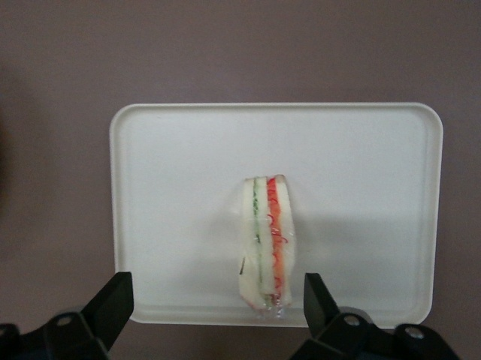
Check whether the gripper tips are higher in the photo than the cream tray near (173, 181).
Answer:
No.
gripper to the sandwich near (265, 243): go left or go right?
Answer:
Right.
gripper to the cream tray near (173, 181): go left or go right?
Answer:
Left.
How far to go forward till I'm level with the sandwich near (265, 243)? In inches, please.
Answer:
5.0 inches.
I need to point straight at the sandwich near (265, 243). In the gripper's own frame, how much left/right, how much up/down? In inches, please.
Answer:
Right 1.4 inches, down 1.2 inches.
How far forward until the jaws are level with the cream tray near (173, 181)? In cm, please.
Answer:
19.1 centimeters.
